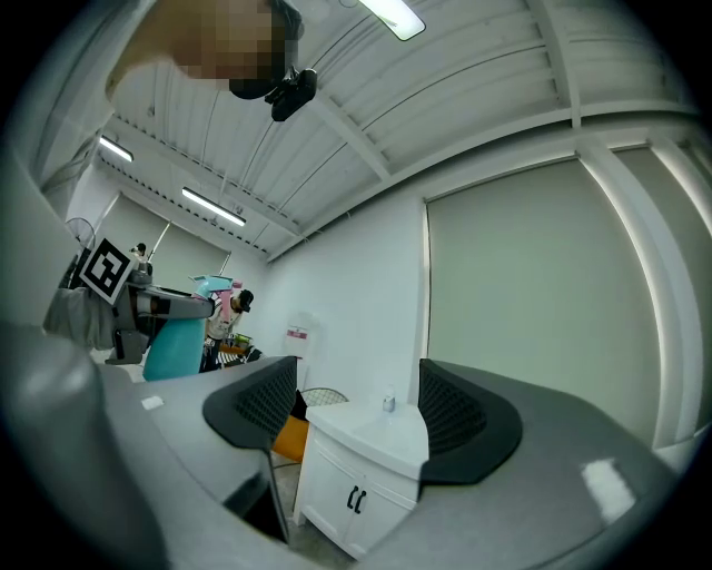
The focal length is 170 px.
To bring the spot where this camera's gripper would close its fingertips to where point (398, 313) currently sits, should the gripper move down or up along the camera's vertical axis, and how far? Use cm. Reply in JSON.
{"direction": "down", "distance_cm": 17.0}

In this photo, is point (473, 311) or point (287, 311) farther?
point (287, 311)

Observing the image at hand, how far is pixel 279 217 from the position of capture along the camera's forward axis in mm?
2572

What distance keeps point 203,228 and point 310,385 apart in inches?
169.67

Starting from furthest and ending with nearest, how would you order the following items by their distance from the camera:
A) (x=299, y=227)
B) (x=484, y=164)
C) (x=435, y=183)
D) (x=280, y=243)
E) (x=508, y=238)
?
(x=280, y=243)
(x=299, y=227)
(x=435, y=183)
(x=484, y=164)
(x=508, y=238)

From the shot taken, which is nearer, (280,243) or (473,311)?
(473,311)

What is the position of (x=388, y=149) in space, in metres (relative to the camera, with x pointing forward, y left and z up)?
(1.403, -0.319, 1.293)

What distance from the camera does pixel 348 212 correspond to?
2239mm

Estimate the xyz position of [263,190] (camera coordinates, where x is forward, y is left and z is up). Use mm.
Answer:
(2129, 1382, 1324)

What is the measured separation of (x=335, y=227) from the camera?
234.2cm

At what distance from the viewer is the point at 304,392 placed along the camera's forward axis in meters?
1.152

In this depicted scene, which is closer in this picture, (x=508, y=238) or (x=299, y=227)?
(x=508, y=238)

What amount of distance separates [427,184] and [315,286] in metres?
1.666

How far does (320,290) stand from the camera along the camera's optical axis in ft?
6.262

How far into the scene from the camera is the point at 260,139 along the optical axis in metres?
1.391

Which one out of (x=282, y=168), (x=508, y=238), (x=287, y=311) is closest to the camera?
(x=508, y=238)

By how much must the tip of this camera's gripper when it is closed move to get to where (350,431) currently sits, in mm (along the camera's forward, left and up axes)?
(402, 14, -517)

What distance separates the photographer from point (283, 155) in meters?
1.596

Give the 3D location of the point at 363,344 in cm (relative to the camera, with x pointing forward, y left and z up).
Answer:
(119.1, -4.9, -47.3)

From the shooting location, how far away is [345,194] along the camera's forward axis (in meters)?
2.043

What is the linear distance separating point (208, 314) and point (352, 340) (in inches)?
46.25

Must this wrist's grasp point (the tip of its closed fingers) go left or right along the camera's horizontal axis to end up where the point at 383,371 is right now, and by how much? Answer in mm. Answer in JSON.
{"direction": "right", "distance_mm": 178}

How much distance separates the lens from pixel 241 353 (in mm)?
2600

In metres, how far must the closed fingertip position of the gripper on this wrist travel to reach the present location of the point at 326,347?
1.472

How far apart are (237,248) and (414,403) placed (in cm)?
463.0

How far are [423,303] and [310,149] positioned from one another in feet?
6.191

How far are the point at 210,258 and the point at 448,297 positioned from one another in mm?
4712
